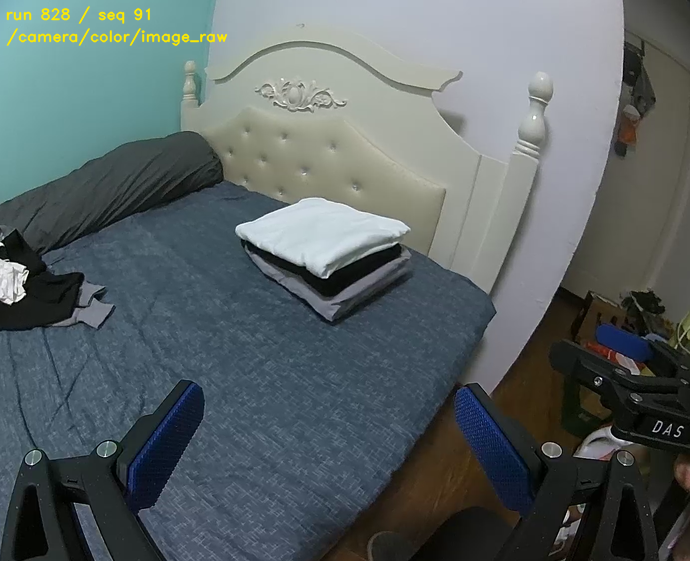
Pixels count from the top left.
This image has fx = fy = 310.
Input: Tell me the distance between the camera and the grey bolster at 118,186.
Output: 77.6 cm or so.
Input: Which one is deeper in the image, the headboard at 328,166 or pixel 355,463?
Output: The headboard at 328,166, by depth.
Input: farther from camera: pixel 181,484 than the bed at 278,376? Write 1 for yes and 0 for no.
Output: 0
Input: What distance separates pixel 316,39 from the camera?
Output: Somewhere near 67.7 cm.
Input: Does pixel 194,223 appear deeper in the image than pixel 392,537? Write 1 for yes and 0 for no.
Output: 1
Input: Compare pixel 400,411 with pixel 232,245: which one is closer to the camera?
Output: That's pixel 400,411.
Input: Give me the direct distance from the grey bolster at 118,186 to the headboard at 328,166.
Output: They're about 69.9 cm apart.
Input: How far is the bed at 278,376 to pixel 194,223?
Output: My estimate is 62.2 cm.
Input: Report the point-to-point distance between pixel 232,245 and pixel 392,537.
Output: Just about 86.8 cm.
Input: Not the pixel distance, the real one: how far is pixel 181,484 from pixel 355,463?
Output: It comes to 22.9 cm.
